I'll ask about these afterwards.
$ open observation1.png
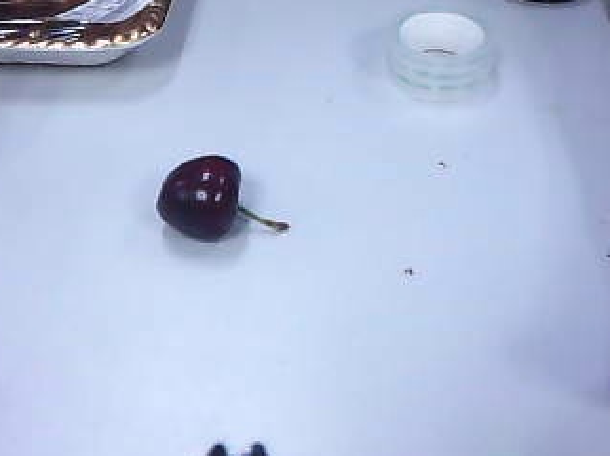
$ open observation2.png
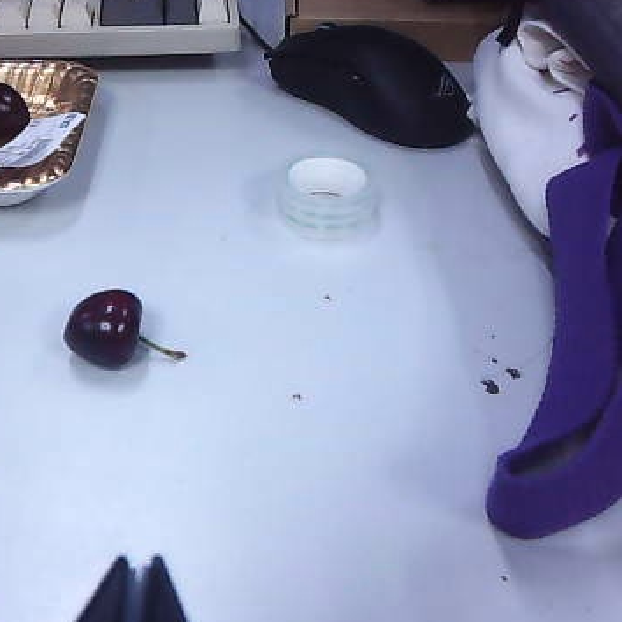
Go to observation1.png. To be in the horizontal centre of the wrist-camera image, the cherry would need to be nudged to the right.
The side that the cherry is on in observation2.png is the left.
